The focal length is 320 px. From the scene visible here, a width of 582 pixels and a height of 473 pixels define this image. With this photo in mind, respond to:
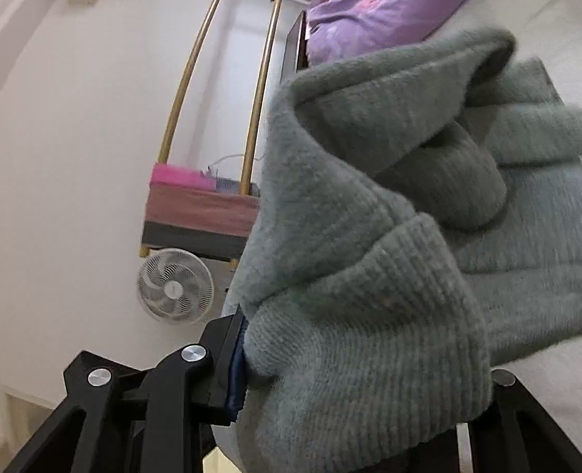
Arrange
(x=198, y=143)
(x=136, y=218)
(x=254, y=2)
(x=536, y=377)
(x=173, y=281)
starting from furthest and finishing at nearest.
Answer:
(x=254, y=2), (x=198, y=143), (x=136, y=218), (x=173, y=281), (x=536, y=377)

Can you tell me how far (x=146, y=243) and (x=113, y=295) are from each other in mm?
410

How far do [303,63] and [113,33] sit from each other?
154.9 cm

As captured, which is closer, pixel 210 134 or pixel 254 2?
pixel 210 134

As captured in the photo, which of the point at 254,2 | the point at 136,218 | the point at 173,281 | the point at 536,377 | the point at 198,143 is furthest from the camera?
the point at 254,2

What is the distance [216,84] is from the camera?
2.105 metres

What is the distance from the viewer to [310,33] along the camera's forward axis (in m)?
1.019

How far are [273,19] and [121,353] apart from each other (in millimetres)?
2443

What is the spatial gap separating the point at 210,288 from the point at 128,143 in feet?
3.481

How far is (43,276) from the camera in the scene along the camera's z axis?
4.467ft

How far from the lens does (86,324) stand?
56.29 inches

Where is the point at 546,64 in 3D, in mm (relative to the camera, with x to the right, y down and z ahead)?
(386, -253, 313)

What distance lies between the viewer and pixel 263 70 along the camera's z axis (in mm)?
1845

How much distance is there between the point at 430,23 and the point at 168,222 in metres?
1.385

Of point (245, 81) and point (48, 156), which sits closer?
point (48, 156)

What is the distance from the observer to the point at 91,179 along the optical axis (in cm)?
159.2

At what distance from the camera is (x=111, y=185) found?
1.640 meters

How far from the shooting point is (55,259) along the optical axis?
1414 millimetres

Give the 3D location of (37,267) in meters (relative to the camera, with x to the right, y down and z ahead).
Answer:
(-1.407, 0.200, 1.354)

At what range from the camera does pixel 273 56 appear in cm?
230.7

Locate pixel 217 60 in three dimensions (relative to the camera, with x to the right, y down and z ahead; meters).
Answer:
(-0.577, -1.343, 2.150)

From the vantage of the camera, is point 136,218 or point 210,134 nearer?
point 136,218

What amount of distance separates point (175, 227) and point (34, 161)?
1063 millimetres
